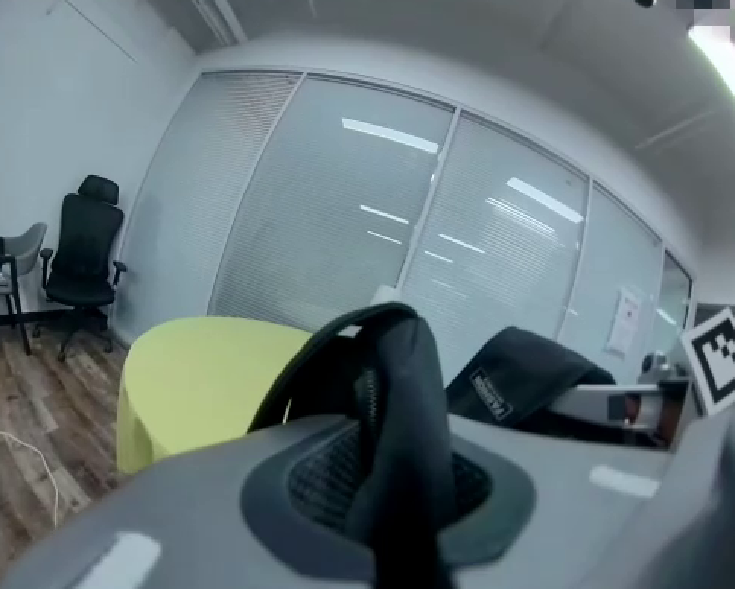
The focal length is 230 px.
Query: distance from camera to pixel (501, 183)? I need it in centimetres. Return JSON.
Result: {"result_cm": 123.1}
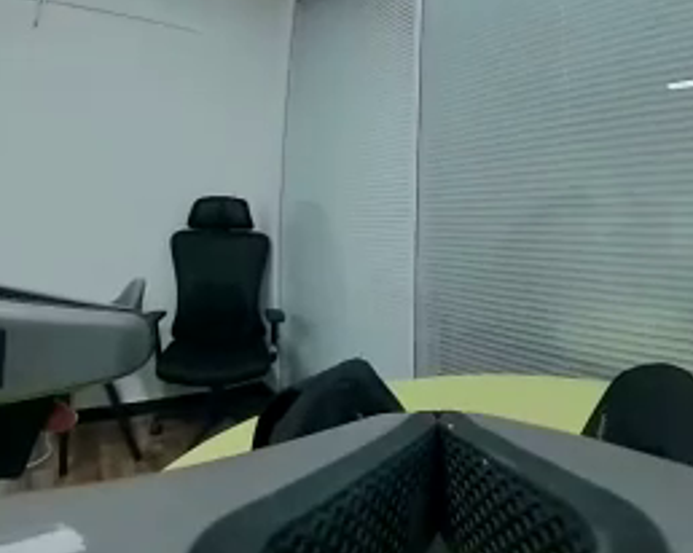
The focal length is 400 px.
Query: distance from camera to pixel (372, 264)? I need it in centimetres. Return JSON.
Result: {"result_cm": 154.7}
